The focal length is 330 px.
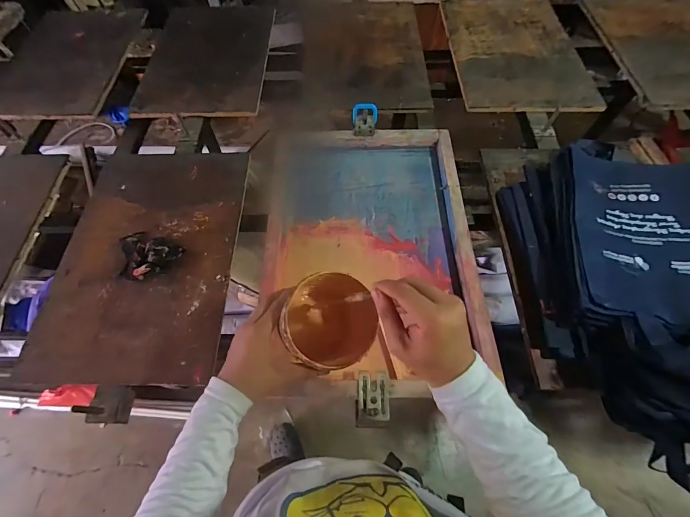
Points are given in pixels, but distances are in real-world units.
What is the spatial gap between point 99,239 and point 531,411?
1.585 metres

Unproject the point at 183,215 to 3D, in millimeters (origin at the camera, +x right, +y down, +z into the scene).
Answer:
(-405, -108, 814)

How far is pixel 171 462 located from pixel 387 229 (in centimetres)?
59.5

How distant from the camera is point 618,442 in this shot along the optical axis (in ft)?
4.340

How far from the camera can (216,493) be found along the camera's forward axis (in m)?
0.371

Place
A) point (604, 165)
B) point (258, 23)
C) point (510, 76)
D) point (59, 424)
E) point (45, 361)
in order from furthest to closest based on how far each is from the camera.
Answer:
point (59, 424) > point (258, 23) > point (510, 76) > point (604, 165) > point (45, 361)

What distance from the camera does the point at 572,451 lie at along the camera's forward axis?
134.0cm

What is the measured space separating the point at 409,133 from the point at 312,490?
2.717 feet

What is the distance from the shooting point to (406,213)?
2.684 feet

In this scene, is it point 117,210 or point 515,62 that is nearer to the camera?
point 117,210

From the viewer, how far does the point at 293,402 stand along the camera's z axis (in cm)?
145.0

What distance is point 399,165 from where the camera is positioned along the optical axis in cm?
89.5

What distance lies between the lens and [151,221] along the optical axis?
804mm

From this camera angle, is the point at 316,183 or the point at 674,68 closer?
the point at 316,183

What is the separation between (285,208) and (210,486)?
1.859 ft

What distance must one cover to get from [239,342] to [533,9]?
60.98 inches

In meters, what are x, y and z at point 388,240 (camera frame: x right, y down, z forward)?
(0.098, -0.042, 0.775)

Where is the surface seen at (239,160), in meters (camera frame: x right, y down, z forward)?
(-0.288, -0.267, 0.884)

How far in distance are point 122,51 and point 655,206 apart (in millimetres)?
1724

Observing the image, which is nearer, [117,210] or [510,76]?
[117,210]

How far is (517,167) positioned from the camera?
83.9cm

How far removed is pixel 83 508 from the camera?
130.2 cm

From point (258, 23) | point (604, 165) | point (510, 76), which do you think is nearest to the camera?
point (604, 165)
